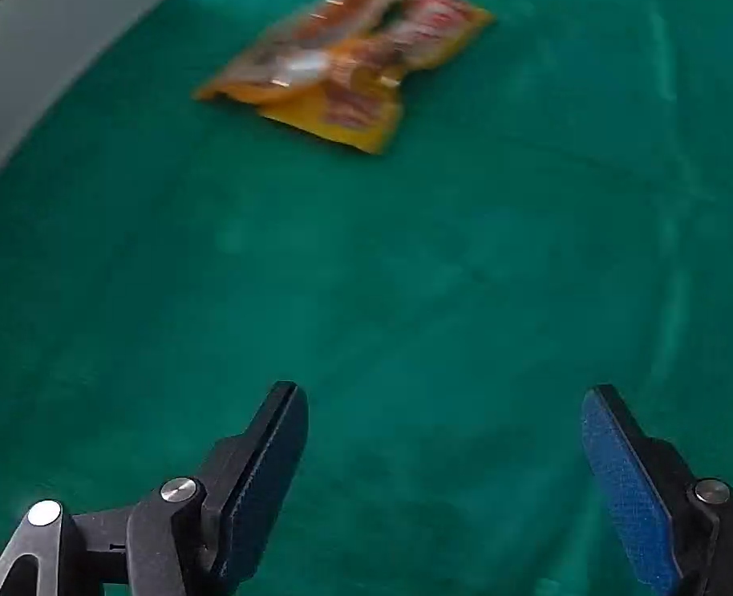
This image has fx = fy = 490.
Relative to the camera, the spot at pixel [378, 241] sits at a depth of 19.0 centimeters.
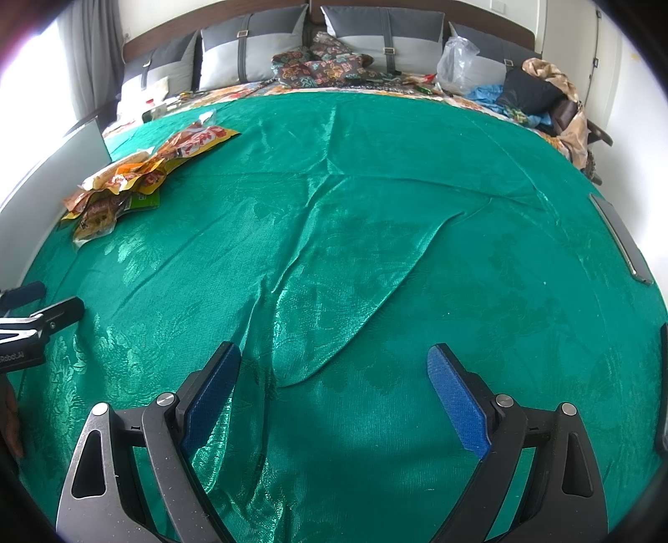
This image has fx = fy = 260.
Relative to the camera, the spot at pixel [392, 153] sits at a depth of 23.7 centimeters.
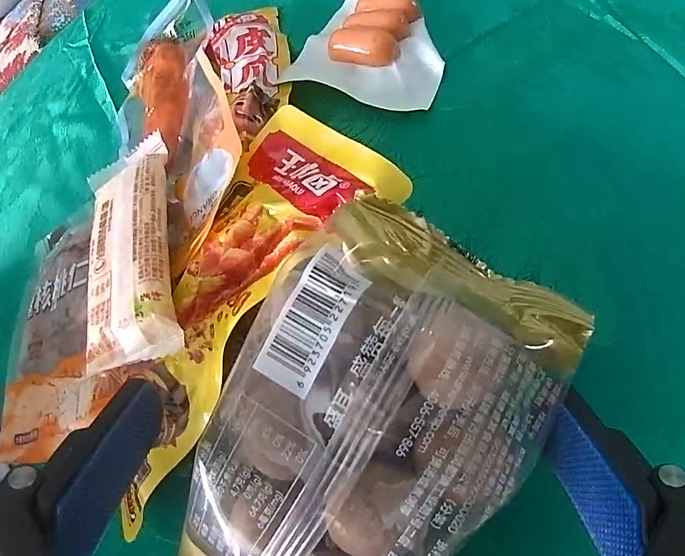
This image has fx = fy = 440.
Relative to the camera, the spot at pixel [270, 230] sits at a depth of 13.1 centimeters.
